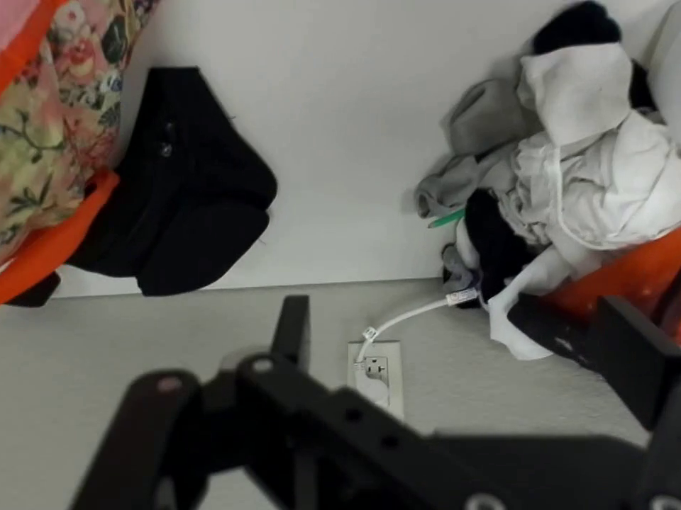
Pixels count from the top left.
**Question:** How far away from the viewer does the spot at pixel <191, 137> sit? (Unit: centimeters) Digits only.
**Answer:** 52.6

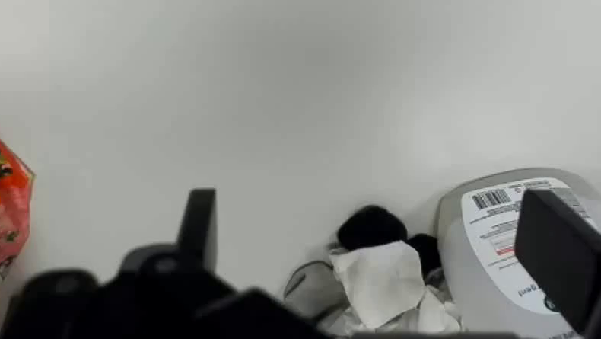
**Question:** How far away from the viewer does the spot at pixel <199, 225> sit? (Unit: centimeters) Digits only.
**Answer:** 13.3

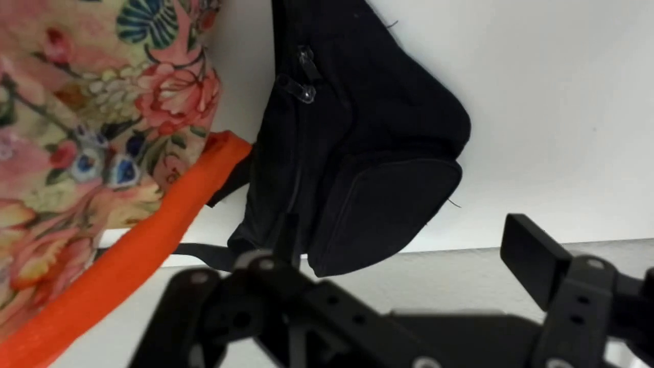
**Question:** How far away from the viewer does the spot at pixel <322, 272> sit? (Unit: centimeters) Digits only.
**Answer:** 38.2

